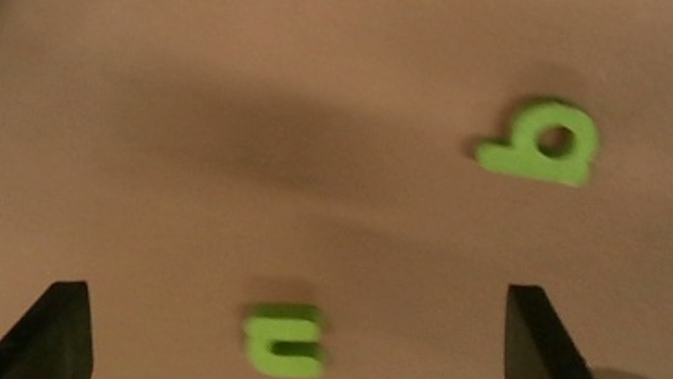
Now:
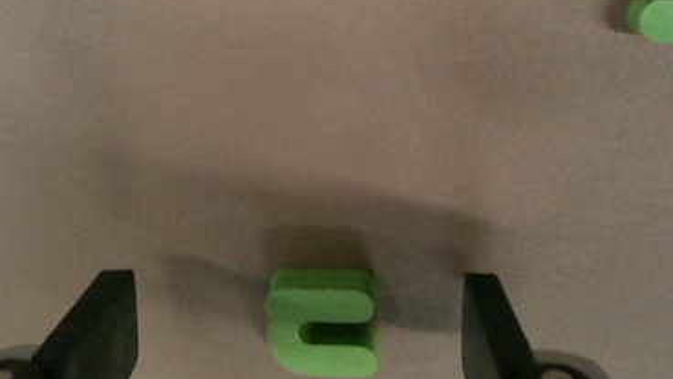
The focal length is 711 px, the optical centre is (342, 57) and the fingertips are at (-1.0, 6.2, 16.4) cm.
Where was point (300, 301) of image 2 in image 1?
[269, 327]
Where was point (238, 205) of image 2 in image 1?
[227, 262]
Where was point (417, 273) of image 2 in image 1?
[347, 310]
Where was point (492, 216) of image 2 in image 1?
[396, 273]
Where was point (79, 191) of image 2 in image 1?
[112, 250]
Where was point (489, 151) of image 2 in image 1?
[391, 232]
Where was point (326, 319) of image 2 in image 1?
[286, 339]
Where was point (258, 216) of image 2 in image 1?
[241, 270]
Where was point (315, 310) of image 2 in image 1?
[279, 333]
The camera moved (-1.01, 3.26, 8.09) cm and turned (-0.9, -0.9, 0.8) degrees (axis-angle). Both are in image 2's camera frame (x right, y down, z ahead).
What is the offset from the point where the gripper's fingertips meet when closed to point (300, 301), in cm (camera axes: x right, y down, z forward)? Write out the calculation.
Match in image 1: (269, 327)
Lens distortion: small
Without the rotation = (269, 327) rotated by (0.9, 0.9, -0.8) degrees = (284, 315)
Parallax in x = 284 − 300 = -16 px
Pixels from centre = 284 − 342 = -58 px
Depth = (focal length × move right − pixels from centre × move ahead) / parallax = (711 × (-1.01) − (-58) × 8.09) / (-16) = (-718.11 − (-469.22)) / (-16) = -248.89 / (-16) = 15.6 cm
Right of the camera = (x − centre x) × depth / focal length = (300 − 342) × 15.6 / 711 = -0.9 cm
Down from the camera = (y − centre y) × depth / focal length = (301 − 57) × 15.6 / 711 = 5.4 cm
From the fingertips = (right, down, depth) − fingertips = (-0.9, 5.4, 15.6) − (-1.0, 6.2, 16.4) = (0.1, -0.8, -0.8) cm
Between the fingers? yes
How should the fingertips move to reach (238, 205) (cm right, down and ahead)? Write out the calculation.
Match in image 1: (227, 262)
Lens distortion: small
Without the rotation = (227, 262) rotated by (0.9, 0.9, -0.8) degrees = (242, 251)
Parallax in y = 251 − 205 = 46 px
Pixels from centre = 251 − 57 = 194 px
Depth = (focal length × move down − pixels from centre × move ahead) / parallax = (711 × 3.26 − 194 × 8.09) / 46 = (2317.86 − 1569.46) / 46 = 748.4 / 46 = 16.3 cm
Right of the camera = (x − centre x) × depth / focal length = (238 − 342) × 16.3 / 711 = -2.4 cm
Down from the camera = (y − centre y) × depth / focal length = (205 − 57) × 16.3 / 711 = 3.4 cm
From the fingertips = (right, down, depth) − fingertips = (-2.4, 3.4, 16.3) − (-1.0, 6.2, 16.4) = (-1.4, -2.8, -0.1) cm
Between the fingers? no
